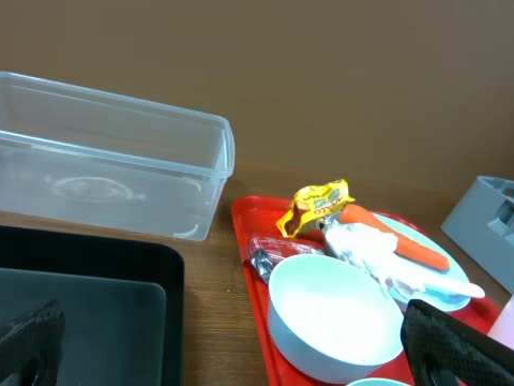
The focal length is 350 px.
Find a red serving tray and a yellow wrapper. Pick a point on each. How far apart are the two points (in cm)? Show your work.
Red serving tray: pixel (259, 210), depth ~ 48.8 cm
Yellow wrapper: pixel (318, 202), depth ~ 39.6 cm
Offset across the image ~ 6.3 cm
Depth offset = 48.8 - 39.6 = 9.2 cm
Distance = sqrt(offset across the image**2 + depth offset**2) = sqrt(6.3**2 + 9.2**2) = 11.2 cm
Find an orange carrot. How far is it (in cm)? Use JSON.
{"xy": [413, 251], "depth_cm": 45.5}
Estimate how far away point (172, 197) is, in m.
0.363
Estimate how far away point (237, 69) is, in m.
0.561
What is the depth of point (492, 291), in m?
0.453
